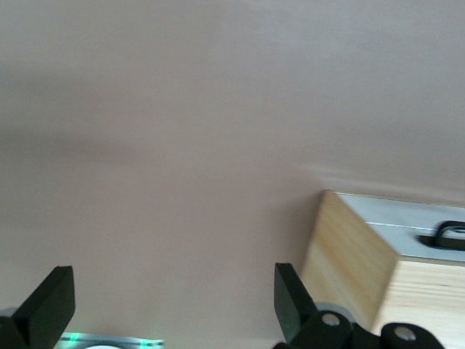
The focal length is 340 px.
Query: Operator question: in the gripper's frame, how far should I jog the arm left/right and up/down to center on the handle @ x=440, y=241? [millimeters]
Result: right 330 millimeters and down 92 millimeters
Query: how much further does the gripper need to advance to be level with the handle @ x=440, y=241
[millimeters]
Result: 272 millimeters
